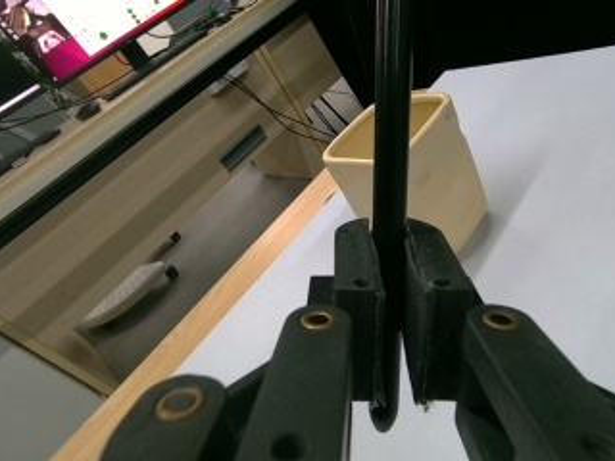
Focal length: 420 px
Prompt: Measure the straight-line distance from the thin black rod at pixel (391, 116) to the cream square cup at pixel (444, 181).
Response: I get 0.7ft.

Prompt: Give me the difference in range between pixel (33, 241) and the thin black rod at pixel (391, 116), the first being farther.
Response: Looks like 3.7ft.

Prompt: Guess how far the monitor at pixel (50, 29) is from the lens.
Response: 4.7ft from the camera.

